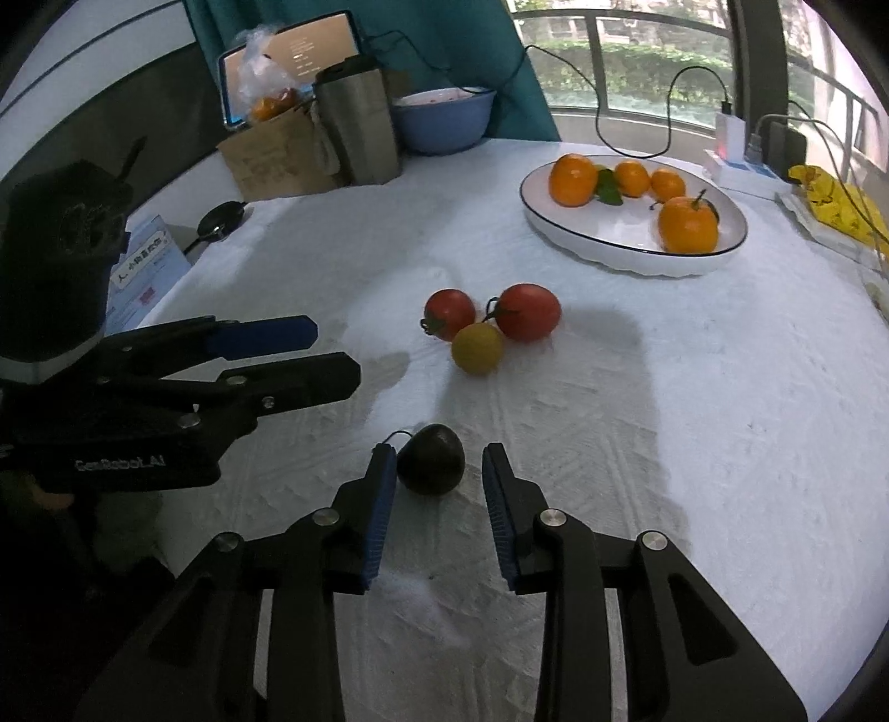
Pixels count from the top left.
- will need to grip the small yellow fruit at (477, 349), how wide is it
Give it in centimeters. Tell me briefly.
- Roughly 2.4 centimeters.
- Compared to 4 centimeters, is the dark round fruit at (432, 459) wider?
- No.
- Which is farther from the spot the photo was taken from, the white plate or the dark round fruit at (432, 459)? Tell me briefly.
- That's the white plate.
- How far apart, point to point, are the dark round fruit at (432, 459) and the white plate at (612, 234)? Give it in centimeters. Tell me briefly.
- That's roughly 19.9 centimeters.
